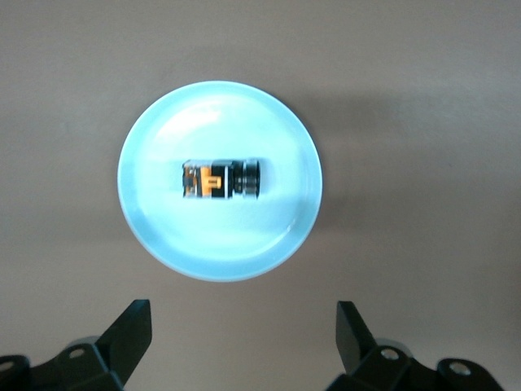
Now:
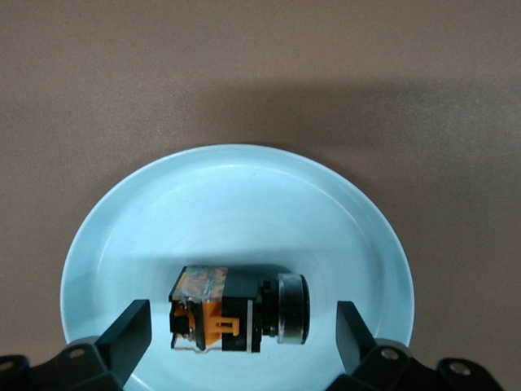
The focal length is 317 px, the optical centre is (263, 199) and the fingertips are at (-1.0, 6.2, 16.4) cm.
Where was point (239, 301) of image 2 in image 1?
[221, 168]
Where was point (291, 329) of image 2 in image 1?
[249, 186]
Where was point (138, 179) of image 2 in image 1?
[162, 104]
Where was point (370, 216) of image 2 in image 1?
[300, 132]
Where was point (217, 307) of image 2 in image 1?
[209, 171]
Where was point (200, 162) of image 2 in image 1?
[199, 93]
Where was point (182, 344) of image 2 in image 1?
[189, 194]
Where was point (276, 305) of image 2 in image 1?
[241, 173]
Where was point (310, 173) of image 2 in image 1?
[269, 104]
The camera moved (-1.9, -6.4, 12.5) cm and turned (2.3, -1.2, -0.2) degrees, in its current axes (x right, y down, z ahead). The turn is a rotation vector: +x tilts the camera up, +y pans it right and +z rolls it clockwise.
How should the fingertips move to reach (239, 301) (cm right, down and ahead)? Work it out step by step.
In image 1: (221, 168)
Lens distortion: small
With the camera's turn undone = (221, 168) rotated by (-2.3, 1.2, 0.2) degrees = (228, 181)
Shift in y = 181 - 301 = -120 px
Pixels from centre = 181 - 199 = -18 px
Depth = (focal length · move down - pixels from centre · move ahead) / shift = (317 · (-6.4) - (-18) · 12.5) / (-120) = (-2028.8 - (-225)) / (-120) = -1803.8 / (-120) = 15.0 cm
Right of the camera = (x - centre x) · depth / focal length = (239 - 263) · 15.0 / 317 = -1.1 cm
Down from the camera = (y - centre y) · depth / focal length = (301 - 199) · 15.0 / 317 = 4.8 cm
From the fingertips = (right, down, depth) - fingertips = (-1.1, 4.8, 15.0) - (-1.0, 6.2, 16.4) = (-0.1, -1.4, -1.4) cm
Between the fingers? maybe
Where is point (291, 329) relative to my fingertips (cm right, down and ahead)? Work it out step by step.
In image 1: (249, 186)
Lens distortion: small
With the camera's turn undone = (249, 186) rotated by (-2.3, 1.2, 0.2) degrees = (256, 199)
Shift in y = 199 - 329 = -130 px
Pixels from centre = 199 - 199 = 0 px
Depth = (focal length · move down - pixels from centre · move ahead) / shift = (317 · (-6.4) - 0 · 12.5) / (-130) = (-2028.8 - 0) / (-130) = -2028.8 / (-130) = 15.6 cm
Right of the camera = (x - centre x) · depth / focal length = (291 - 263) · 15.6 / 317 = 1.4 cm
Down from the camera = (y - centre y) · depth / focal length = (329 - 199) · 15.6 / 317 = 6.4 cm
From the fingertips = (right, down, depth) - fingertips = (1.4, 6.4, 15.6) - (-1.0, 6.2, 16.4) = (2.4, 0.2, -0.8) cm
Between the fingers? maybe
